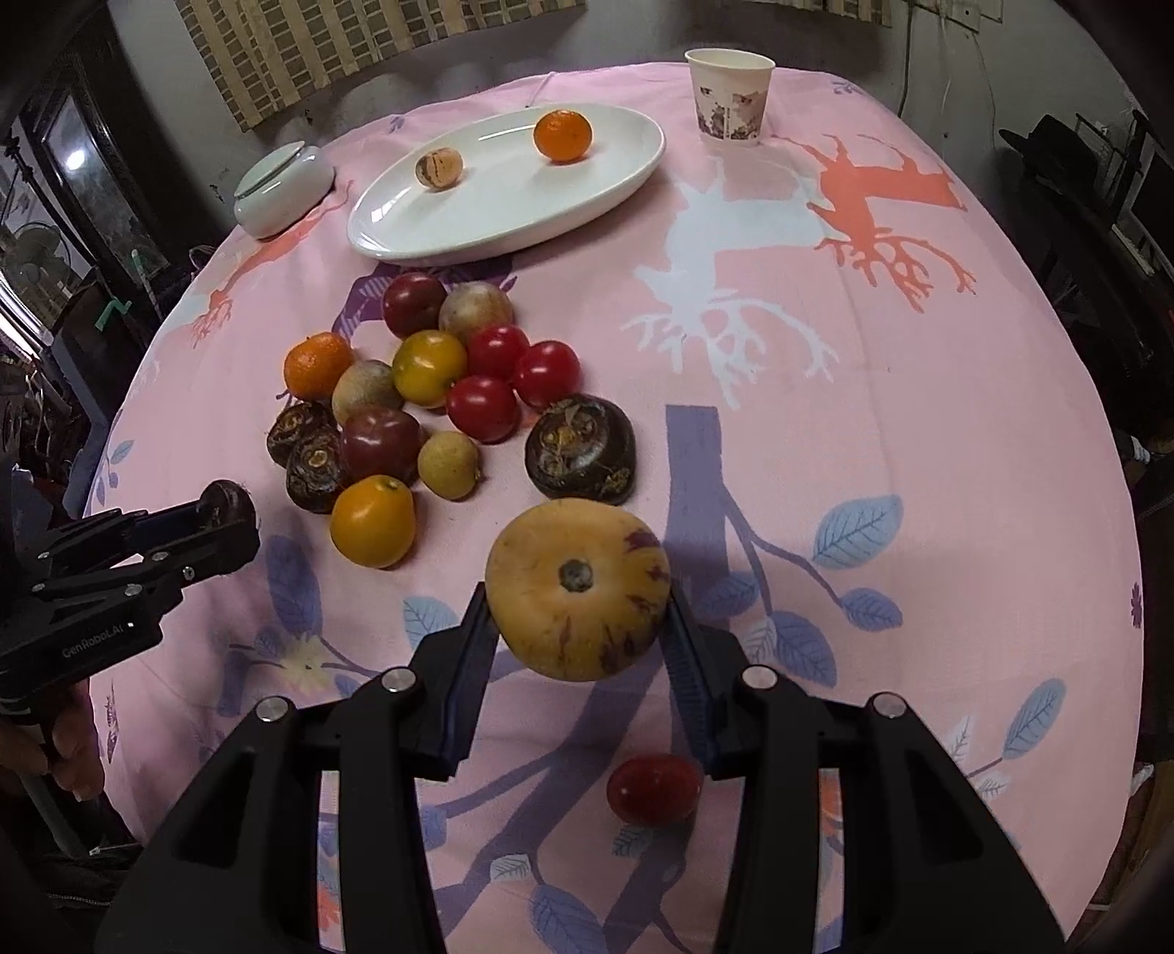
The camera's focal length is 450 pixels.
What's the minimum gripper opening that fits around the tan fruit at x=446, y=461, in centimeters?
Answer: 2.8 centimeters
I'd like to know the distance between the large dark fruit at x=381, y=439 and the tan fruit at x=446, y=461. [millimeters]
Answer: Around 34 millimeters.
